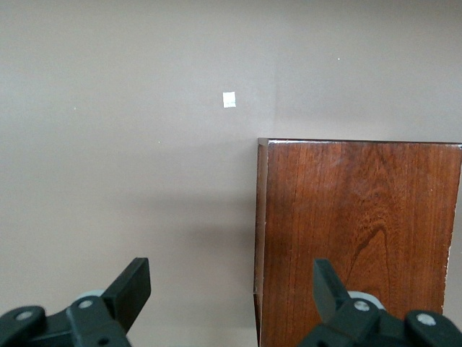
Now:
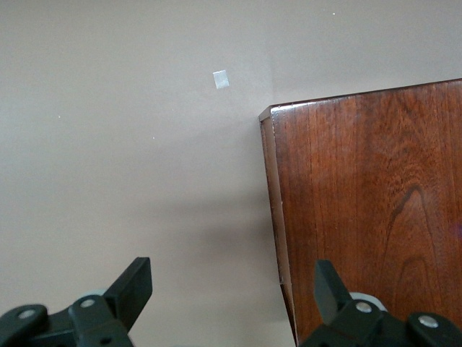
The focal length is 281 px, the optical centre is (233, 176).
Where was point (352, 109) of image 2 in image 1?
[337, 153]
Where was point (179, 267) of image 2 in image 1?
[163, 263]
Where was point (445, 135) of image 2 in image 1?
[411, 187]
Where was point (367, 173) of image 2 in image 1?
[341, 209]
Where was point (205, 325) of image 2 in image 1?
[178, 321]
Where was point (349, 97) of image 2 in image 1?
[336, 143]
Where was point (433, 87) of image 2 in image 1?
[407, 145]
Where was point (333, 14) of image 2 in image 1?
[338, 59]
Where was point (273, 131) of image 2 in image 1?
[268, 160]
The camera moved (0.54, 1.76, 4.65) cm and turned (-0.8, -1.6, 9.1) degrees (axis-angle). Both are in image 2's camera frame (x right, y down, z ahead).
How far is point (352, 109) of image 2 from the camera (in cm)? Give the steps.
In image 1: (337, 153)
Lens distortion: small
With the camera's turn undone = (337, 153) rotated by (0.8, 1.6, -9.1) degrees = (341, 132)
Disparity in y = 132 - 109 = 23 px
Pixels from centre = 132 - 176 = -44 px
Depth = (focal length * move down - pixels from centre * move ahead) / disparity = (281 * 1.76 - (-44) * 4.65) / 23 = (494.56 - (-204.6)) / 23 = 699.16 / 23 = 30.4 cm
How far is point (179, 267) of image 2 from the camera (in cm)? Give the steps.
In image 1: (163, 263)
Lens distortion: small
With the camera's turn undone = (163, 263) rotated by (0.8, 1.6, -9.1) degrees = (186, 267)
Disparity in x = 186 - 179 = 7 px, too small to triangulate
Estimated depth ~ 56.1 cm
